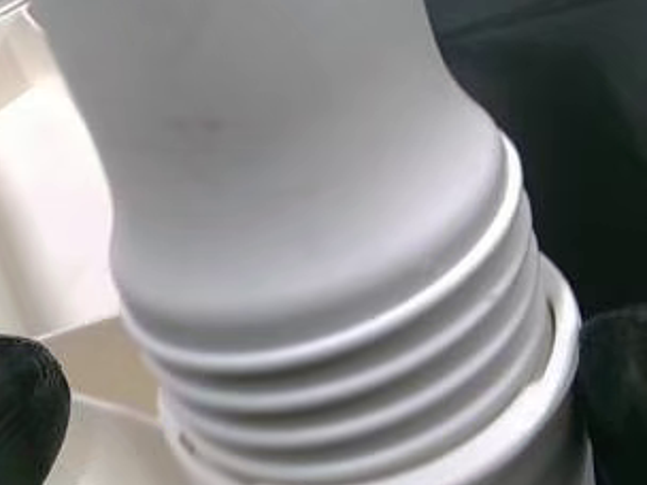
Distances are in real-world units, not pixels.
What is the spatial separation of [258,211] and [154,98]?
1.4 centimetres

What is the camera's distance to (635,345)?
0.281 ft

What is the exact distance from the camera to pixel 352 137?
8.0cm

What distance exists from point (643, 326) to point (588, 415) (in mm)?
10

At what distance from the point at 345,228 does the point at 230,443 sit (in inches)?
1.12

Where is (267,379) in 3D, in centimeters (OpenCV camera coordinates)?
(-0.6, 1.3, 8.3)

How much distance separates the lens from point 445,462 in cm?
8.8

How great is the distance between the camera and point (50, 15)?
7.7 cm

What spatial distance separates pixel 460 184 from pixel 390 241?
0.034 ft

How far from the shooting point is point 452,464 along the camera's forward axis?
88mm

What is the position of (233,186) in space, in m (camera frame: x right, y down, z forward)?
(-0.009, -0.005, 0.080)

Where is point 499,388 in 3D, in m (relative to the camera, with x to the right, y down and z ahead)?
(0.017, 0.015, 0.088)

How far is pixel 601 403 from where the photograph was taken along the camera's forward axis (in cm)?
8.6

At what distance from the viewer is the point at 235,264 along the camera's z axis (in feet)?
0.270

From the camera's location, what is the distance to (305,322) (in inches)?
3.12

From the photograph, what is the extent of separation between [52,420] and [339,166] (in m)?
0.041

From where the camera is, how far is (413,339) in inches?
3.19
